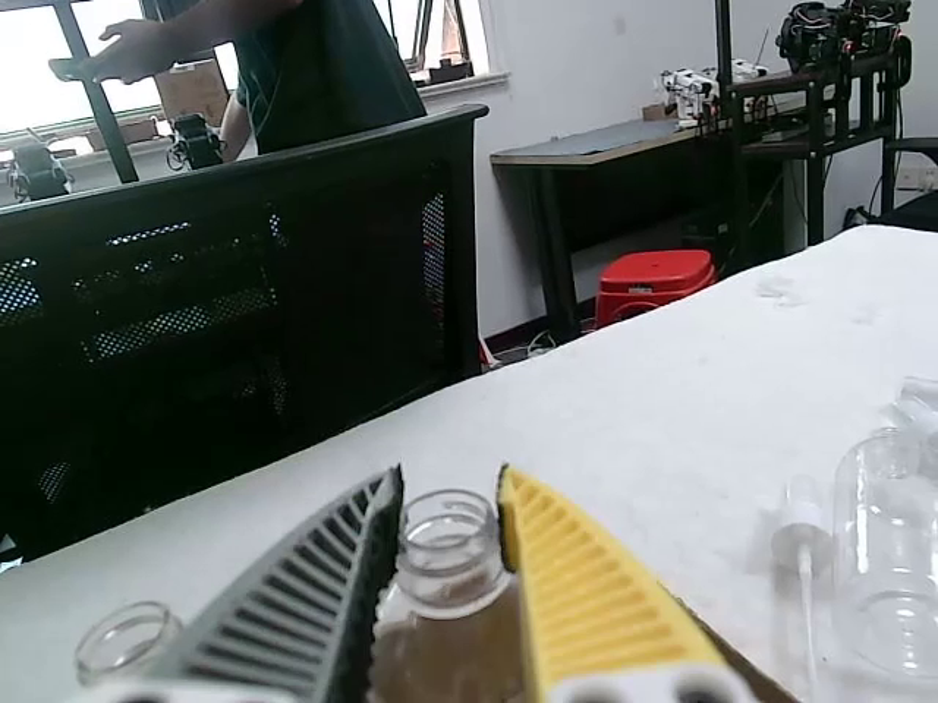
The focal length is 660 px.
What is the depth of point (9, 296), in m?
0.440
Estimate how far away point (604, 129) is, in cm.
240.3
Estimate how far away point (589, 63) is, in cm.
240.4
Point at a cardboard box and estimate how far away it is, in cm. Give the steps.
Position in the image: (191, 88)
Edges: (163, 105), (225, 89)
Size in the image = sqrt((225 - 163)^2 + (105 - 89)^2) = 64 px
Real size: about 18.0 cm
Distance from the camera = focal length * real size / size in the image = 660 * 18.0 / 64 = 185.6 cm
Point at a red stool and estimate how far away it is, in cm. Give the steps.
Position in the image: (642, 281)
Edges: (598, 296), (709, 258)
Size in the image = sqrt((709 - 598)^2 + (296 - 258)^2) = 117 px
Real size: about 30.8 cm
Distance from the camera = focal length * real size / size in the image = 660 * 30.8 / 117 = 173.7 cm
